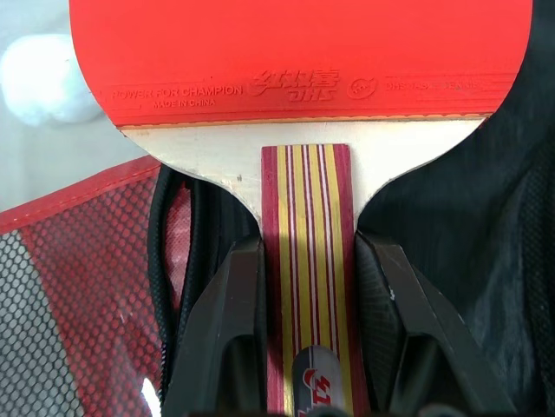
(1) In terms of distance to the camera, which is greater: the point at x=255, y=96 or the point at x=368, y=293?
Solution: point at x=255, y=96
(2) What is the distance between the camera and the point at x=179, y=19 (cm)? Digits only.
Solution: 10.0
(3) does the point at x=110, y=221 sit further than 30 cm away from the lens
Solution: No
